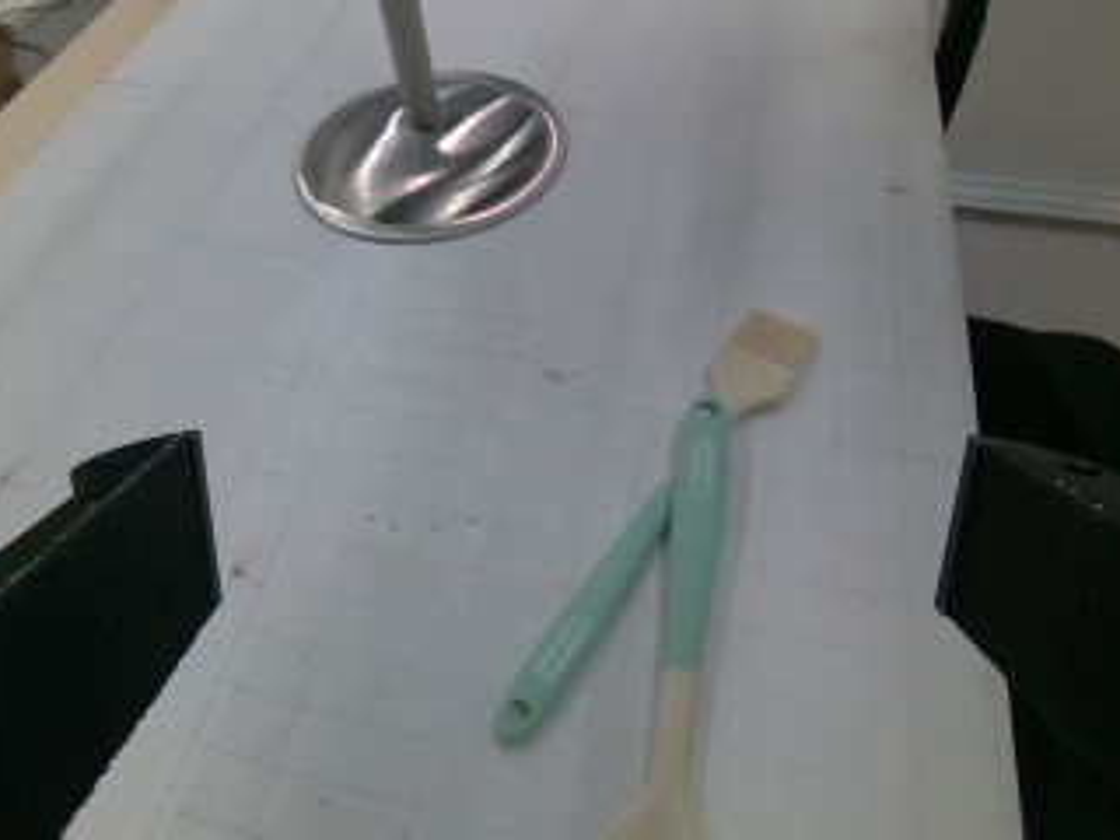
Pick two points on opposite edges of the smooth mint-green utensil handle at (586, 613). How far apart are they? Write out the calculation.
Actual size ~ 10.6 cm
Edge pixels: (502, 740), (671, 487)
Apparent size = sqrt((671 - 502)**2 + (740 - 487)**2) = 304 px
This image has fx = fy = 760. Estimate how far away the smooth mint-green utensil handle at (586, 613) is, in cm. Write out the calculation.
Distance from the camera = focal length * actual size / apparent size = 760 * 10.6 / 304 = 26.5 cm
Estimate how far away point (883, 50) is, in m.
0.43
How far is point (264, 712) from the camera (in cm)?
25.0
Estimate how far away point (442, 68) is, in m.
0.46
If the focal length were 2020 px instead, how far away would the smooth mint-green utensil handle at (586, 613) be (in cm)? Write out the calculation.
Distance from the camera = focal length * actual size / apparent size = 2020 * 10.6 / 304 = 70.4 cm
